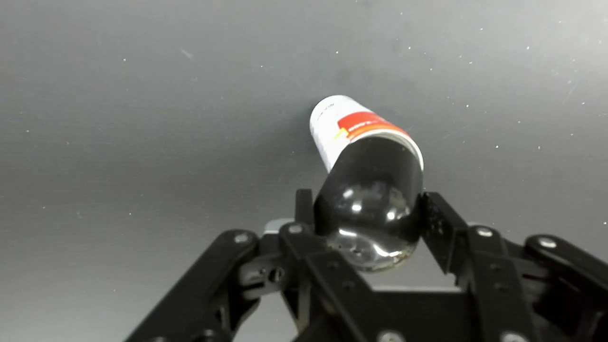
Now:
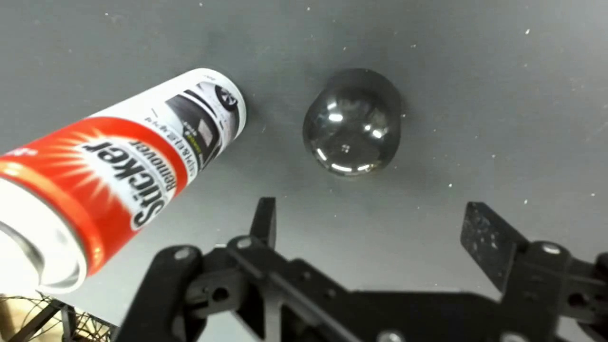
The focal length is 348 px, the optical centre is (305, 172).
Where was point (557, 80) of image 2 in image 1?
[547, 73]
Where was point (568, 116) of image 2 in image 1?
[555, 92]
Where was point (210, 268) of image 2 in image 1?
on the gripper
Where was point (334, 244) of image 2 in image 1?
hidden
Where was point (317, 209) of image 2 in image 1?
hidden
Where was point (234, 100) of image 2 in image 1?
hidden
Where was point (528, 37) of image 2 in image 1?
[531, 52]
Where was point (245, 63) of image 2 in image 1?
[366, 89]
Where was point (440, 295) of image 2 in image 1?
on the gripper
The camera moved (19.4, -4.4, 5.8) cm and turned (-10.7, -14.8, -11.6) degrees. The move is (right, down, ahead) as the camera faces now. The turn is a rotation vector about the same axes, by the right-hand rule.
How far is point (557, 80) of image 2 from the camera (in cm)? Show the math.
Same point in image 1: (547, 73)
Lens distortion: small
With the camera's turn undone = (547, 73) rotated by (10.7, 14.8, 11.6) degrees = (773, 40)
Parallax in x = 773 - 557 = 216 px
Pixels from centre = 773 - 305 = 468 px
Depth = (focal length · move right - pixels from centre · move ahead) / parallax = (348 · 19.4 - 468 · 5.8) / 216 = (6751.2 - 2714.4) / 216 = 4036.8 / 216 = 18.7 cm
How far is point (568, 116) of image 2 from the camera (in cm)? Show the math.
Same point in image 1: (555, 92)
Lens distortion: small
With the camera's turn undone = (555, 92) rotated by (10.7, 14.8, 11.6) degrees = (775, 68)
Parallax in x = 775 - 568 = 207 px
Pixels from centre = 775 - 305 = 470 px
Depth = (focal length · move right - pixels from centre · move ahead) / parallax = (348 · 19.4 - 470 · 5.8) / 207 = (6751.2 - 2726) / 207 = 4025.2 / 207 = 19.4 cm
